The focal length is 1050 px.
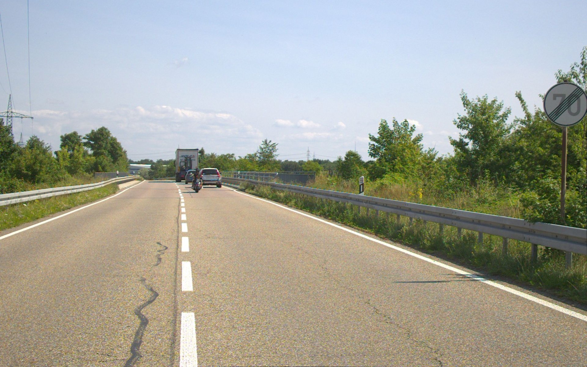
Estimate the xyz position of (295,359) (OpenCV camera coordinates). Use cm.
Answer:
(3, 142, 831)

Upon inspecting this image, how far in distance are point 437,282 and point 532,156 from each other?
2556cm

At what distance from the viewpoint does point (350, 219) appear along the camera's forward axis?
28421 millimetres

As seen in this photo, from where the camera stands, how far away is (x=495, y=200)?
31.0m

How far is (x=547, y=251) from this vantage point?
47.4 feet

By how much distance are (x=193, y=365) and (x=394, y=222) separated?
52.0 ft

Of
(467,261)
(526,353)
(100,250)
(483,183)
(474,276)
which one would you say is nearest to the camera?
(526,353)

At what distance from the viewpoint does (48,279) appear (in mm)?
14026

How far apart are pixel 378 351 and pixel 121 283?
5.78 meters

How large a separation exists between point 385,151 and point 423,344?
4995 centimetres

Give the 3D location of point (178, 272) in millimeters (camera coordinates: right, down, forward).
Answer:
(-1630, 1320, 15112)

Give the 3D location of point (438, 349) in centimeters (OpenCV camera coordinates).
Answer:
(123, 141, 877)

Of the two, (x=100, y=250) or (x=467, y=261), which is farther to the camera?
(x=100, y=250)

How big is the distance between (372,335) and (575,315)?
251 centimetres

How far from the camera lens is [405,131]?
59023mm

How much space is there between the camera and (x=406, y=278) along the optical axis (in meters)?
14.3

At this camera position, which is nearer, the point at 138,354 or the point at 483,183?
the point at 138,354

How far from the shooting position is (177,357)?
8308 mm

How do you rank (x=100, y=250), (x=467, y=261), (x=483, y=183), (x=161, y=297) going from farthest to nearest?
(x=483, y=183), (x=100, y=250), (x=467, y=261), (x=161, y=297)

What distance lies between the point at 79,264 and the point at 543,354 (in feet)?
30.4

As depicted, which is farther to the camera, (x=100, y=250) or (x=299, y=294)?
(x=100, y=250)

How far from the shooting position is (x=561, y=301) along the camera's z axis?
11.8 meters

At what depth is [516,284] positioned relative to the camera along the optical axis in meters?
13.6
